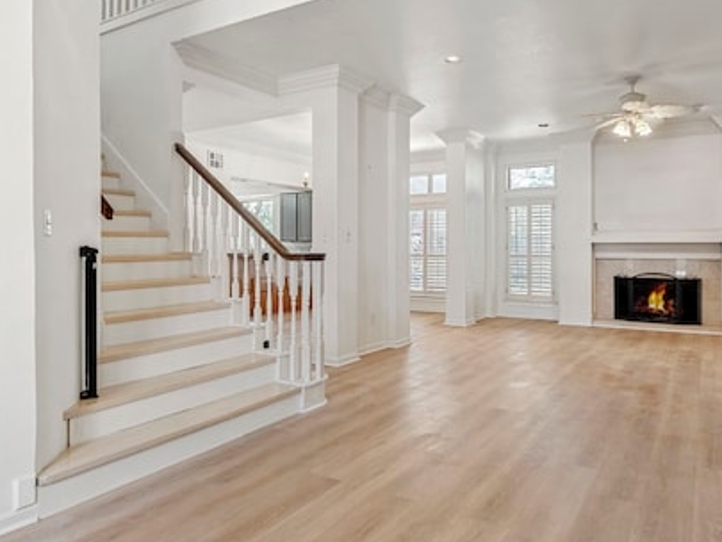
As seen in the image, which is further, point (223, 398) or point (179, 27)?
point (179, 27)

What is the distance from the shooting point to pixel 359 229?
5.64 meters

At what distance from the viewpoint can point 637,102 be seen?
484 centimetres

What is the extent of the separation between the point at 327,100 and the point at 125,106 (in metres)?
1.88

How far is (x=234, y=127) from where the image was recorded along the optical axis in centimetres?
743

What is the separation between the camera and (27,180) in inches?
92.7

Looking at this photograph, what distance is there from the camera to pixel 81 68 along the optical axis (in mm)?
2842

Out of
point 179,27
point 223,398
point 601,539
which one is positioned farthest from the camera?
point 179,27

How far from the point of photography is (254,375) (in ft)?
12.1

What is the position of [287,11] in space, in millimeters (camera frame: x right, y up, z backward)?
(-529, 1967, -3904)

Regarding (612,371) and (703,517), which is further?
(612,371)

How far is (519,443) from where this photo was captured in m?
3.02

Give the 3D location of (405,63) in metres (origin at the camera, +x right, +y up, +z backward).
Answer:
(0.45, 2.01, -4.84)

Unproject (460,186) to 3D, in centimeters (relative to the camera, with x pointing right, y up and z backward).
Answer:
(155, 129, -758)

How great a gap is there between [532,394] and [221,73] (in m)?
4.13

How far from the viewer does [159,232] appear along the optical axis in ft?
15.0

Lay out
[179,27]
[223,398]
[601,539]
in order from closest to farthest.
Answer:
[601,539]
[223,398]
[179,27]

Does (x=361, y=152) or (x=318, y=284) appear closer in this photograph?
(x=318, y=284)

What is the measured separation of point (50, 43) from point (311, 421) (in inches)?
101

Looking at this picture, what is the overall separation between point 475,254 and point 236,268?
193 inches

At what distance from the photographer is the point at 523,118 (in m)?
6.69

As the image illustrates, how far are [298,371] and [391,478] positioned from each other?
140 centimetres

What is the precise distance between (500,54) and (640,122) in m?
1.74
